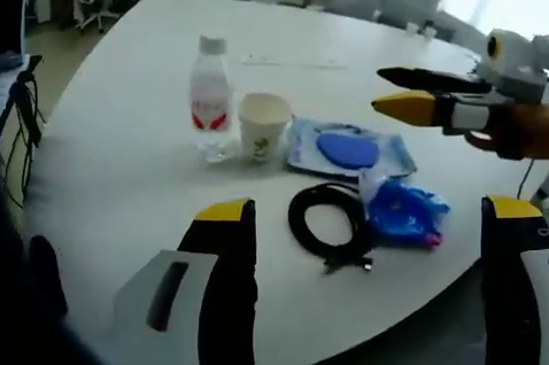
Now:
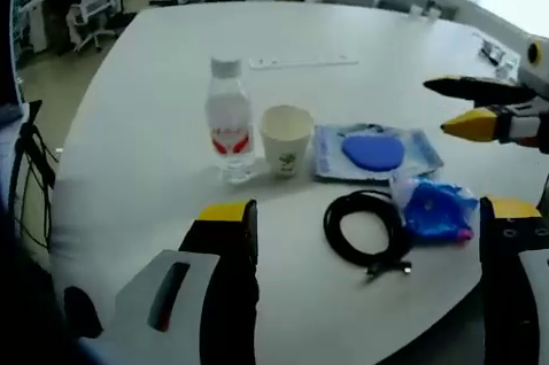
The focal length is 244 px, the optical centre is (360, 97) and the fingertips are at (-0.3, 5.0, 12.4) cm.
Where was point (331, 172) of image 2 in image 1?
[302, 163]
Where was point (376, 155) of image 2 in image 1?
[349, 153]
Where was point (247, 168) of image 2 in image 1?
[222, 148]
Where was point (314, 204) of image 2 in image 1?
[281, 192]
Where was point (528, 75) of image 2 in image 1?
[486, 69]
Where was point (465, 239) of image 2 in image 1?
[433, 244]
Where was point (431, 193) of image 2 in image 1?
[399, 194]
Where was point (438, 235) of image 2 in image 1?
[403, 236]
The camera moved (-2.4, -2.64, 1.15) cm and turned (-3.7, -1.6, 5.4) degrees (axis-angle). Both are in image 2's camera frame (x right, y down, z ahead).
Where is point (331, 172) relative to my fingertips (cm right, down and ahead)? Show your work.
Match in image 1: (302, 163)
Lens distortion: small
Corrected for the turn = (302, 163) rotated by (3.7, 1.6, -5.4) degrees = (316, 151)
Disparity in y = 151 - 172 = -21 px
Pixels from centre = 151 - 97 = 54 px
Depth = (focal length * move down - pixels from centre * move ahead) / disparity = (244 * (-2.64) - 54 * 1.15) / (-21) = (-644.16 - 62.1) / (-21) = -706.26 / (-21) = 33.6 cm
Right of the camera: about -4.2 cm
Down from the camera: about 10.7 cm
From the fingertips = (right, down, depth) - fingertips = (-4.2, 10.7, 33.6) - (-0.3, 5.0, 12.4) = (-3.9, 5.7, 21.2) cm
Would the fingertips close on that exact spot? no
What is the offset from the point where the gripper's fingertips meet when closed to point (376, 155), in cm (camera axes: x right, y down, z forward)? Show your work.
Match in image 1: (349, 153)
Lens distortion: small
Corrected for the turn = (349, 153) rotated by (3.7, 1.6, -5.4) degrees = (360, 137)
Disparity in y = 137 - 155 = -18 px
Pixels from centre = 137 - 97 = 40 px
Depth = (focal length * move down - pixels from centre * move ahead) / disparity = (244 * (-2.64) - 40 * 1.15) / (-18) = (-644.16 - 46) / (-18) = -690.16 / (-18) = 38.3 cm
Right of the camera: about 2.5 cm
Down from the camera: about 9.3 cm
From the fingertips = (right, down, depth) - fingertips = (2.5, 9.3, 38.3) - (-0.3, 5.0, 12.4) = (2.8, 4.3, 25.9) cm
Would the fingertips close on that exact spot? no
